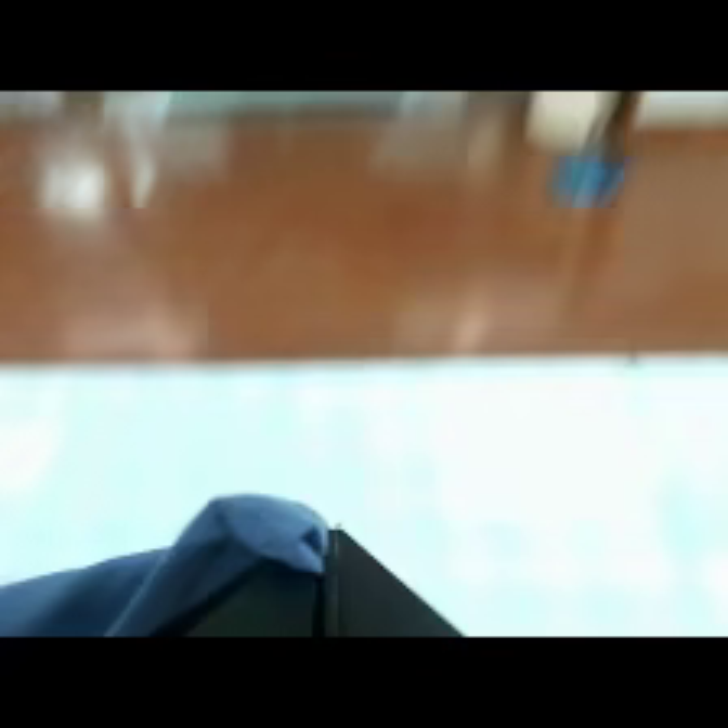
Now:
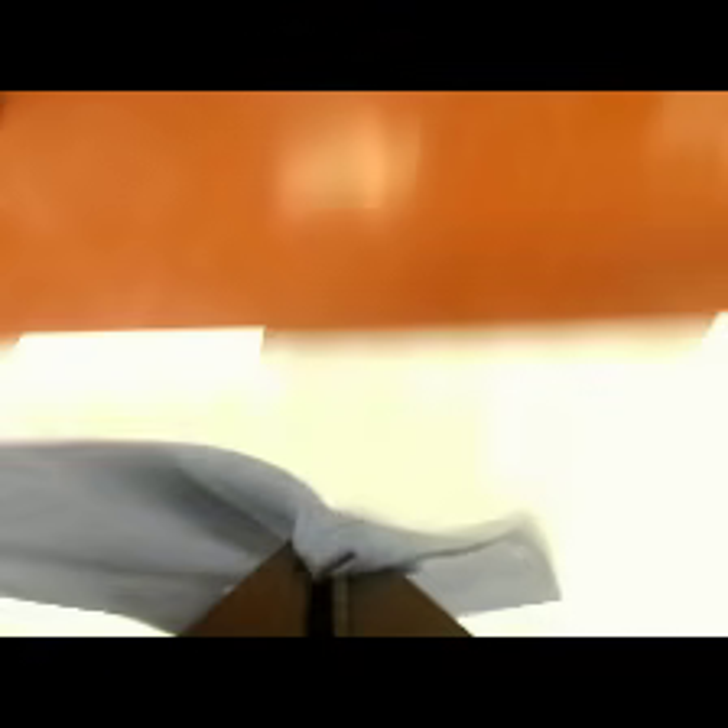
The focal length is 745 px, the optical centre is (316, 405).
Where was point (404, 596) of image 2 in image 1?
on the gripper
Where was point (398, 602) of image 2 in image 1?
on the gripper
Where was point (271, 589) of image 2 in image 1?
on the gripper
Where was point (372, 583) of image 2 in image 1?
on the gripper
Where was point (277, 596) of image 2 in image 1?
on the gripper
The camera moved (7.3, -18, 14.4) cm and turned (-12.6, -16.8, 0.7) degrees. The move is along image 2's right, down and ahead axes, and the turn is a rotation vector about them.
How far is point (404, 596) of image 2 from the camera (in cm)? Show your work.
Match in image 1: it moves with the camera, so can't triangulate
Depth by eye ~ 15.0 cm
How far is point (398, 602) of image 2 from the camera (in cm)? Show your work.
Match in image 1: it moves with the camera, so can't triangulate
Depth by eye ~ 14.6 cm
